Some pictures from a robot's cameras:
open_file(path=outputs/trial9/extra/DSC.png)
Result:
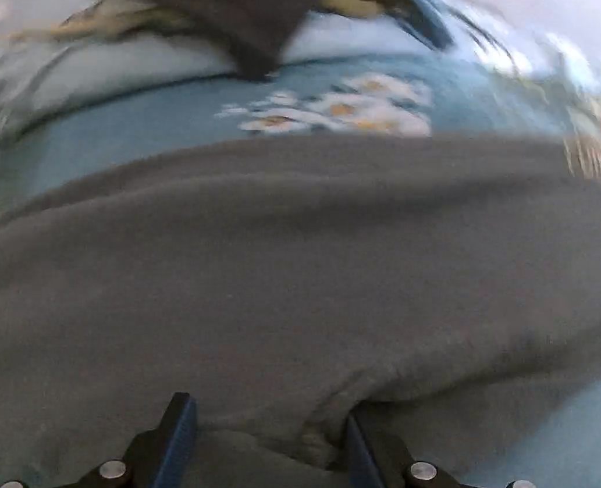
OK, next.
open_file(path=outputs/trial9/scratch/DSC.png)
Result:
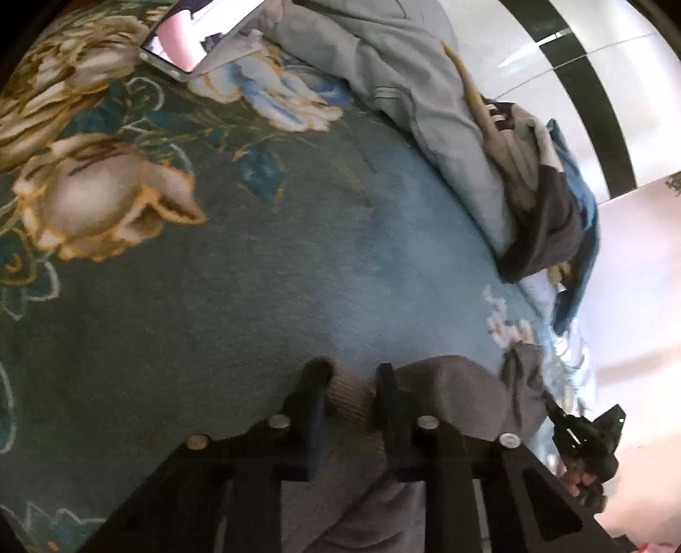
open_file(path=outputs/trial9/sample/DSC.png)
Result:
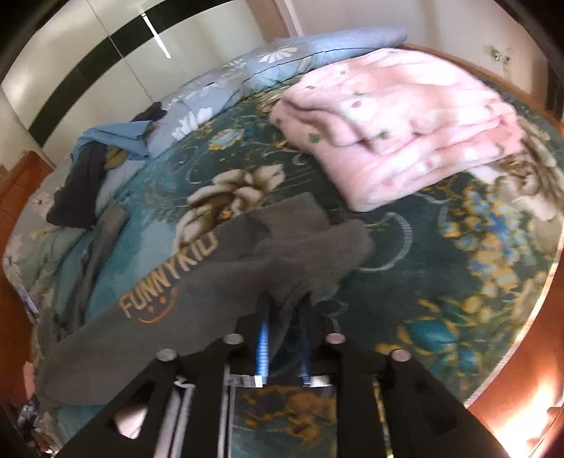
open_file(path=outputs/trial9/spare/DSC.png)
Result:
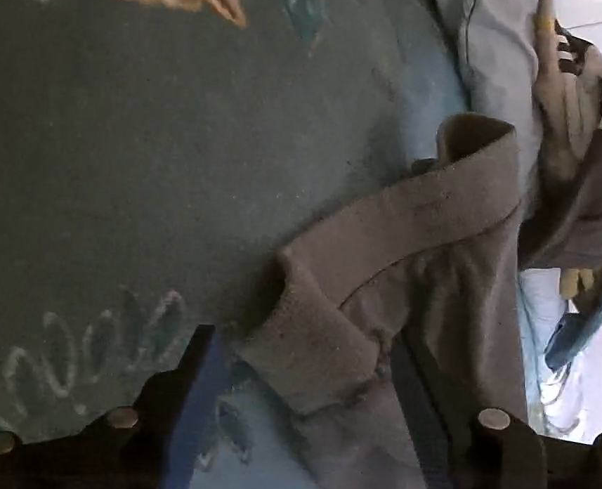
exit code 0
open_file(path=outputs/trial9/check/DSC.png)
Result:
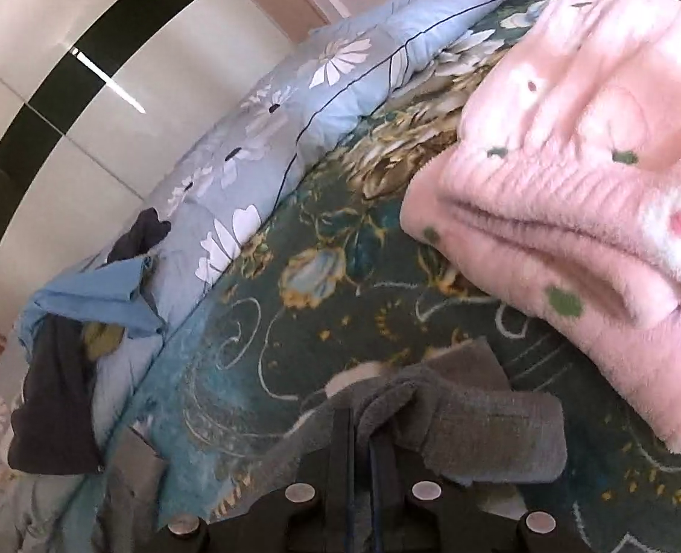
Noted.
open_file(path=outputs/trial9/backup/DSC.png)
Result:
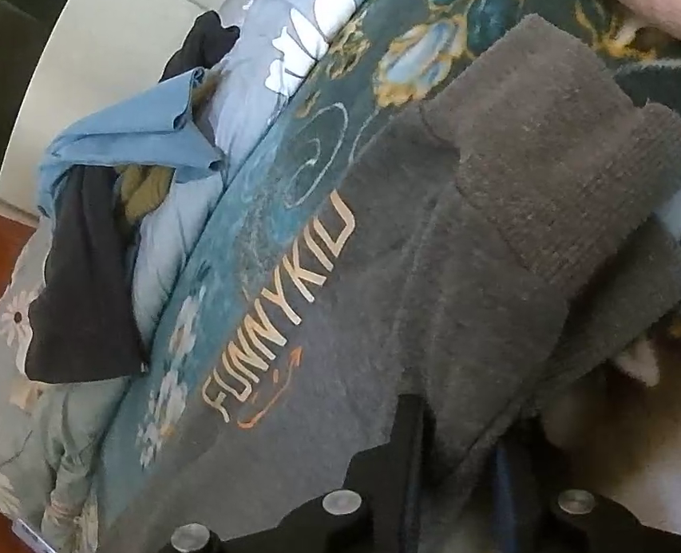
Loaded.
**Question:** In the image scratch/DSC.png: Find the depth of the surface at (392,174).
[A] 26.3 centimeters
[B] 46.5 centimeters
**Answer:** [A] 26.3 centimeters

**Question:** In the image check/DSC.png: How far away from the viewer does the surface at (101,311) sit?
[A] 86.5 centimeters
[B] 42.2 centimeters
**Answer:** [B] 42.2 centimeters

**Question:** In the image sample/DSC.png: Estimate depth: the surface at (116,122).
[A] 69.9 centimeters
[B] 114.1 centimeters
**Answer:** [B] 114.1 centimeters

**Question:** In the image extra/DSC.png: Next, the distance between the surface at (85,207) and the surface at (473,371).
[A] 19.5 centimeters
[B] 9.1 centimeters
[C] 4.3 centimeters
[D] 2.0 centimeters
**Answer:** [A] 19.5 centimeters

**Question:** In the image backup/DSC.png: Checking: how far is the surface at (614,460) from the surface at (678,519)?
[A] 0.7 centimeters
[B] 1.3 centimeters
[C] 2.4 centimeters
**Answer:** [C] 2.4 centimeters

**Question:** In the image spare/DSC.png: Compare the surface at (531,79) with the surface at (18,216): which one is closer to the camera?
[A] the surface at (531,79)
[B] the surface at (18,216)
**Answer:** [B] the surface at (18,216)

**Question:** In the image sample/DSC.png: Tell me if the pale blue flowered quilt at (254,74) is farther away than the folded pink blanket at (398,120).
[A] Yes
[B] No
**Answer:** [A] Yes

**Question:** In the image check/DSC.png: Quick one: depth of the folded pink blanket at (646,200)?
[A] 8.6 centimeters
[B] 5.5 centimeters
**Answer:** [A] 8.6 centimeters

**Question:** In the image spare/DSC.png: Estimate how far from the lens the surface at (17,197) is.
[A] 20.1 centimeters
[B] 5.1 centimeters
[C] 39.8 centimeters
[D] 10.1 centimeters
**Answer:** [D] 10.1 centimeters

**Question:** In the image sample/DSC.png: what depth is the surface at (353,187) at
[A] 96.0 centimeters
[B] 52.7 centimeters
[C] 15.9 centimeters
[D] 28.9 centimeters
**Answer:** [C] 15.9 centimeters

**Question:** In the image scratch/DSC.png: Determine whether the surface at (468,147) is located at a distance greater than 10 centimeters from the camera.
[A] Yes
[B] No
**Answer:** [A] Yes

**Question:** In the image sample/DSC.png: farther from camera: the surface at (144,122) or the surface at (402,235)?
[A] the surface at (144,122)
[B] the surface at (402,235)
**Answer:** [A] the surface at (144,122)

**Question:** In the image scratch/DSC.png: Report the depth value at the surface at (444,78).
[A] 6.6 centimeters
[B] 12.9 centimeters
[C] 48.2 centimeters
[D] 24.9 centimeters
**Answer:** [D] 24.9 centimeters

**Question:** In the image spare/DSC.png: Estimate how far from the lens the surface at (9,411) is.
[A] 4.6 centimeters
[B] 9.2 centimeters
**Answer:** [B] 9.2 centimeters

